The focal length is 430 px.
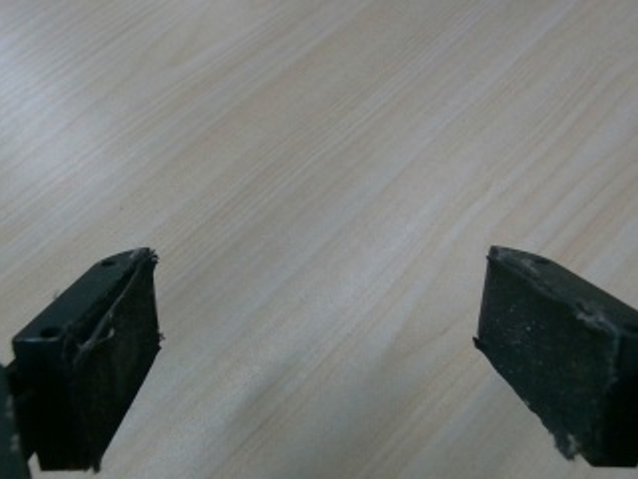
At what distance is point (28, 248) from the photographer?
0.538ft

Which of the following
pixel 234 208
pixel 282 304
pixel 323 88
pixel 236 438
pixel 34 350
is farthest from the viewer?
pixel 323 88

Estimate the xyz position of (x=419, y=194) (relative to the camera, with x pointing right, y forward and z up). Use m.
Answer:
(0.036, 0.159, 0.016)

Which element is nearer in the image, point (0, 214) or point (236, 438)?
point (236, 438)

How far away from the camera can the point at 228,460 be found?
119 millimetres

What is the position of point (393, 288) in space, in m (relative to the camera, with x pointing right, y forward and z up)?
(0.024, 0.142, -0.016)

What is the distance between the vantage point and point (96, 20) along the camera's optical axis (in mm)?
247

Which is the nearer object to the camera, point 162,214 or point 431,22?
point 162,214

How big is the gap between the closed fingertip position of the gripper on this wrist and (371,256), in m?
0.04

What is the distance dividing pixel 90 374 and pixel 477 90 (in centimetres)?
17.6

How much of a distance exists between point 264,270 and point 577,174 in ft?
0.38

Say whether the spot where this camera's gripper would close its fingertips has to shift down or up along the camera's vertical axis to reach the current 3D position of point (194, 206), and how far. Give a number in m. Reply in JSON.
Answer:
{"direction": "up", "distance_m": 0.020}

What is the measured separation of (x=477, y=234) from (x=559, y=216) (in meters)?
0.03

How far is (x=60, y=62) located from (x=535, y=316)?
26.0cm

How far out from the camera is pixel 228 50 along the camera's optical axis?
21.6 centimetres

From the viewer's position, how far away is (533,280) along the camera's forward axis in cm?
7.9

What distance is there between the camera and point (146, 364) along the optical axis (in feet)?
0.30

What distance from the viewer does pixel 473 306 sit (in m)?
0.14

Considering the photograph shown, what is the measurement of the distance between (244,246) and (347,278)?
0.04 meters

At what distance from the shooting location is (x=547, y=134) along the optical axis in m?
0.17

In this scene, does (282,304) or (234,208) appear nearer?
(282,304)

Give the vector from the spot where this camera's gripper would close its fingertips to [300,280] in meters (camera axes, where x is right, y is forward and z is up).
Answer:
(-0.007, 0.032, -0.006)

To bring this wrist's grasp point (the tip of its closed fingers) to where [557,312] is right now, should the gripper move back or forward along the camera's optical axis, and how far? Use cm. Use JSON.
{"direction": "back", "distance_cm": 4.0}

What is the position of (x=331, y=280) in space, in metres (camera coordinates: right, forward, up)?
(0.004, 0.145, -0.014)

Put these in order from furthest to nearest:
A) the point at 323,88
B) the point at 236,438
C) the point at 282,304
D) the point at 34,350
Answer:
the point at 323,88 → the point at 282,304 → the point at 236,438 → the point at 34,350

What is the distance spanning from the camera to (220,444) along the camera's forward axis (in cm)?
12.2

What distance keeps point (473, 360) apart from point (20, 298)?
15.8cm
